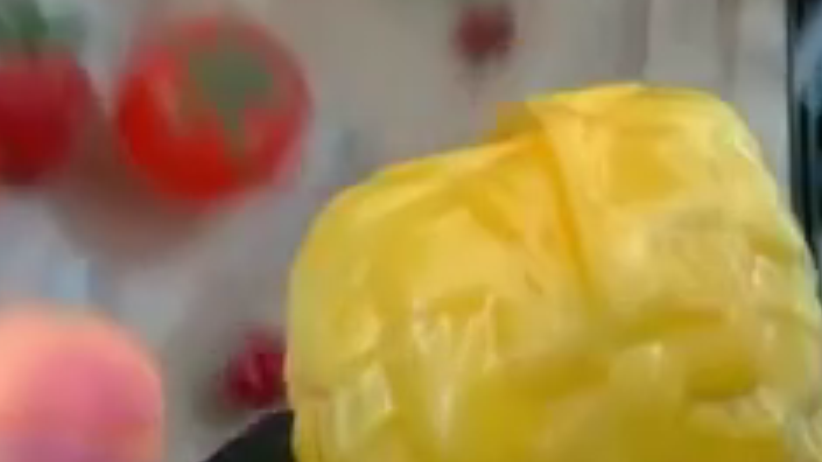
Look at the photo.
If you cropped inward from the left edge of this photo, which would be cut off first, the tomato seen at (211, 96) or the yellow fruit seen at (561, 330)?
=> The tomato.
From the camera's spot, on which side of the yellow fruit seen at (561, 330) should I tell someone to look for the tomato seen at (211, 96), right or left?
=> Left.
